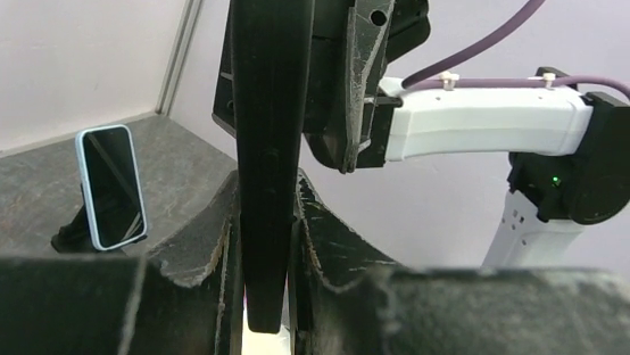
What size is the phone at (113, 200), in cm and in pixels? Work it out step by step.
Actual span ≈ 15.2 cm
Edges: (100, 127), (122, 246)
Span in pixels = √((122 − 100)² + (246 − 127)²) = 121 px
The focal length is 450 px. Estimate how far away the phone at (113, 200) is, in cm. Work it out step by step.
Distance from the camera = focal length × actual span ÷ span in pixels = 450 × 15.2 ÷ 121 = 56.5 cm
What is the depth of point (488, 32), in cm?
75.0
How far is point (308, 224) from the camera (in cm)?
9.9
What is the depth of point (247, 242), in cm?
10.8
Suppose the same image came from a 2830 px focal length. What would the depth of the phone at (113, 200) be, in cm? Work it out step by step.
Distance from the camera = focal length × actual span ÷ span in pixels = 2830 × 15.2 ÷ 121 = 355.5 cm
